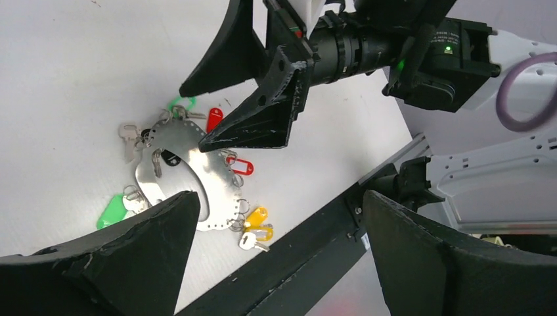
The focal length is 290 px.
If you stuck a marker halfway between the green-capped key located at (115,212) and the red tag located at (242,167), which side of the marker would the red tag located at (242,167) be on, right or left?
right
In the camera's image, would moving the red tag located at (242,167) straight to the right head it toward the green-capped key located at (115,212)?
no
